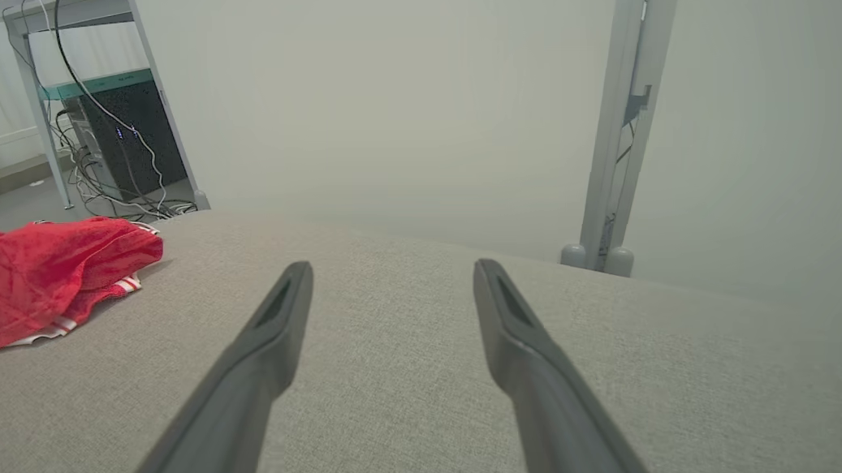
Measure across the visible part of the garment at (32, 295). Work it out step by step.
Real size ≈ 10.3 cm
Opposite edges: (14, 230), (44, 335)
Size in pixels = sqrt((44 - 14)^2 + (335 - 230)^2) = 109 px
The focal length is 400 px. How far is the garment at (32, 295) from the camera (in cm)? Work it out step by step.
Distance = focal length * real size / size in pixels = 400 * 10.3 / 109 = 37.8 cm
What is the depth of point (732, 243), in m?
0.587
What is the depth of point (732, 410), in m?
0.251
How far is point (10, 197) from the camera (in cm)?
214.2
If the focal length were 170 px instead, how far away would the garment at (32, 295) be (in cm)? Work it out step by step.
Distance = focal length * real size / size in pixels = 170 * 10.3 / 109 = 16.1 cm
